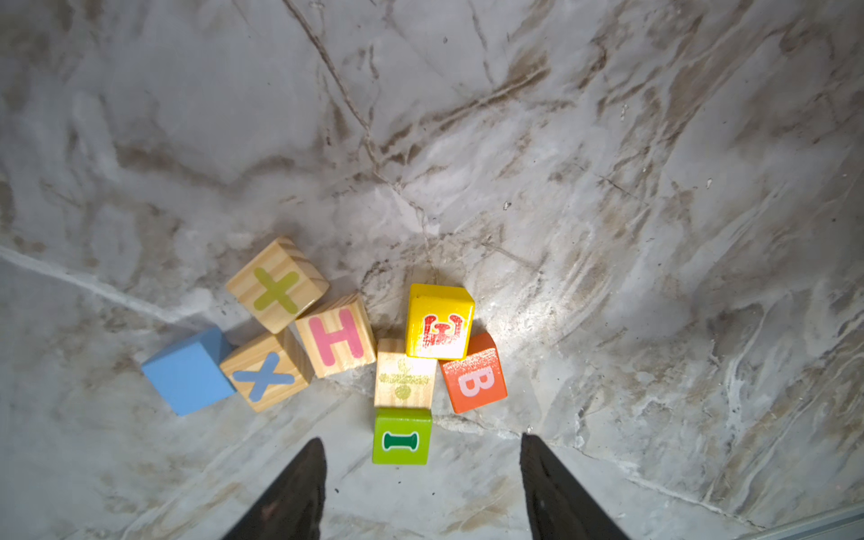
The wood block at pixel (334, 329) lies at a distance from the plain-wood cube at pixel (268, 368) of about 36 millimeters.
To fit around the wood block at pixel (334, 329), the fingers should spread 31 millimeters.
